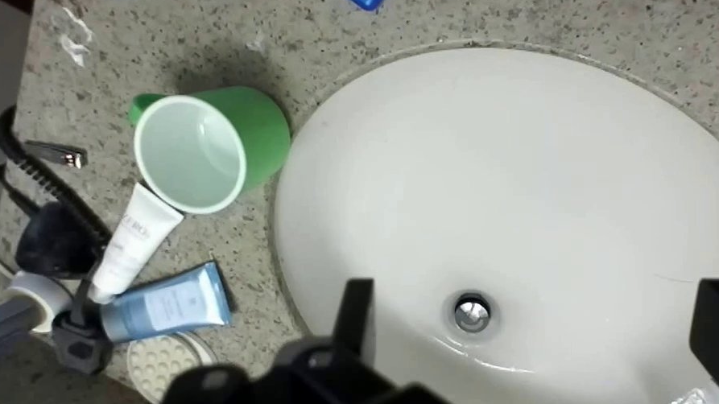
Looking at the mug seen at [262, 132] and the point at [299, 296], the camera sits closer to the mug seen at [262, 132].
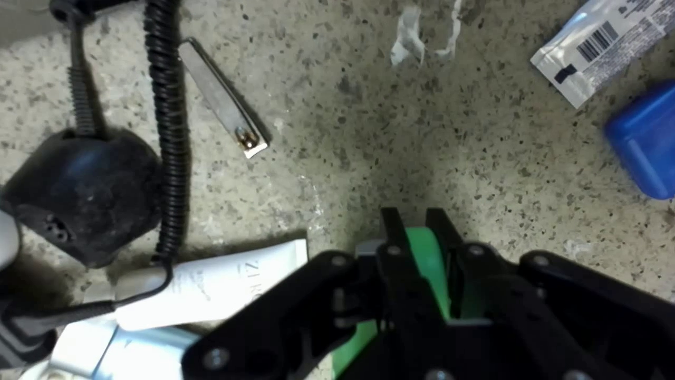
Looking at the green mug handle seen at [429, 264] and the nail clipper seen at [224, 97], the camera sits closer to the green mug handle.
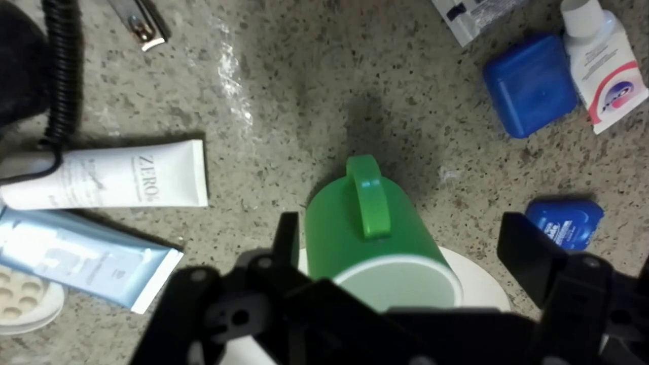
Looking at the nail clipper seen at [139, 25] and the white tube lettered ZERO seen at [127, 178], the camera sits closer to the nail clipper.
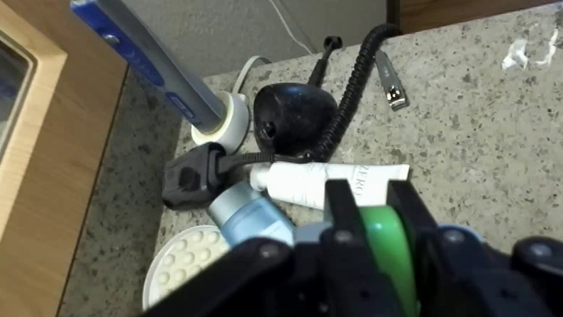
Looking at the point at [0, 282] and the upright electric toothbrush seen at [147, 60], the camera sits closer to the point at [0, 282].
